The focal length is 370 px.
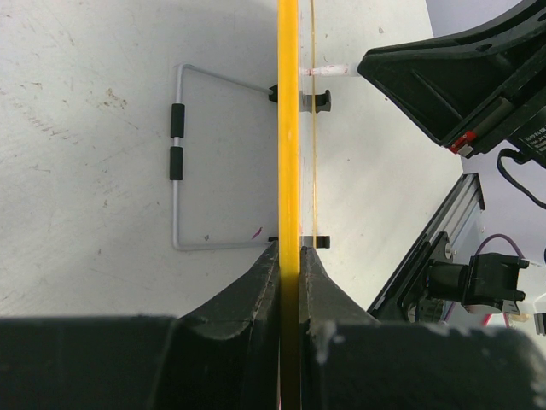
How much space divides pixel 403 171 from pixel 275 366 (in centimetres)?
51.3

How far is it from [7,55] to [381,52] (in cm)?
23.8

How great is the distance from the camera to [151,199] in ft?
0.961

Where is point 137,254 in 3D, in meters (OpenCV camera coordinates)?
(-0.101, 0.038, 0.286)

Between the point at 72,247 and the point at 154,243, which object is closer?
the point at 72,247

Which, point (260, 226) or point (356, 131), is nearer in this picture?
point (260, 226)

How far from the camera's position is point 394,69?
24.8 centimetres

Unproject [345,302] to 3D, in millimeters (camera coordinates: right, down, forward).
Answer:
(17, 23, 86)

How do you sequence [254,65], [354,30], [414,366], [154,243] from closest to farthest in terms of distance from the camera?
1. [414,366]
2. [154,243]
3. [254,65]
4. [354,30]

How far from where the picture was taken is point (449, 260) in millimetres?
653

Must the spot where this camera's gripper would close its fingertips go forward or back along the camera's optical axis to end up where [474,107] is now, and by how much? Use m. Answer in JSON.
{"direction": "forward", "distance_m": 0.083}

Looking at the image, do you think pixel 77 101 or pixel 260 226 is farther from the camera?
pixel 260 226

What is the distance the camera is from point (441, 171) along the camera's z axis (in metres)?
0.657

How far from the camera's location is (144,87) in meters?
0.291

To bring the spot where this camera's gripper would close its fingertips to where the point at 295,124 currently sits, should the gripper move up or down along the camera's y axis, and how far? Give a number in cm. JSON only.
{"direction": "up", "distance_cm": 4.3}

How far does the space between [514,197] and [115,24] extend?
2.579ft

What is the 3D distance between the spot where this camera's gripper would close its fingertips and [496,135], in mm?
171

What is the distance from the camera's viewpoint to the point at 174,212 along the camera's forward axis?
0.305m

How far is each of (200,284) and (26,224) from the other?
0.134m

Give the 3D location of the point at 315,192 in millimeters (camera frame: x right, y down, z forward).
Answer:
(49, -14, 419)

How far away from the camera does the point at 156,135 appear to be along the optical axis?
0.973 ft

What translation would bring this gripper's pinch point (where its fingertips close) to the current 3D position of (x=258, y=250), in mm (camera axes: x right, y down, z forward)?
(-22, 26, 215)

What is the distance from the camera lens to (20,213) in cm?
23.9

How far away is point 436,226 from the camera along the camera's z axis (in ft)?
2.071

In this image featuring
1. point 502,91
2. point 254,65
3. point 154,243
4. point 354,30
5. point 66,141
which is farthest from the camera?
point 354,30

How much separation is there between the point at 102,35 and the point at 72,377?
0.292 meters

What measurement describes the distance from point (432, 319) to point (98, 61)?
0.590 m
